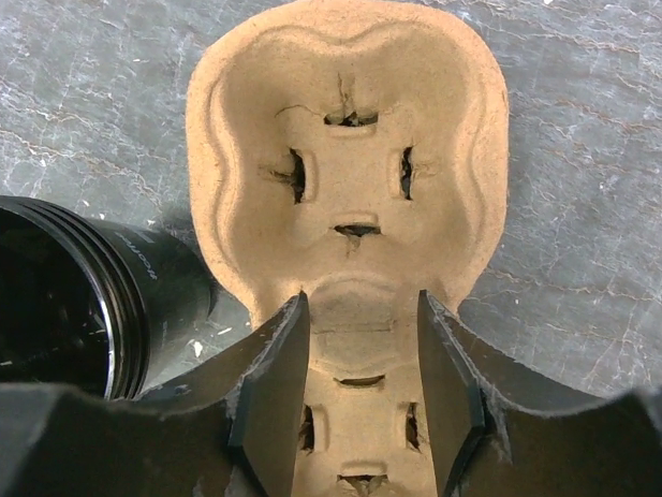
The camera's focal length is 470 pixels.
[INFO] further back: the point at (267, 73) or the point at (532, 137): point at (532, 137)
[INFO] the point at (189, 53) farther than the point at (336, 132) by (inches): 2.2
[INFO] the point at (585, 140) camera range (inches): 8.6
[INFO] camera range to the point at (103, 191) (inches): 9.8
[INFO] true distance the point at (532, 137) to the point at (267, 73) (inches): 5.3
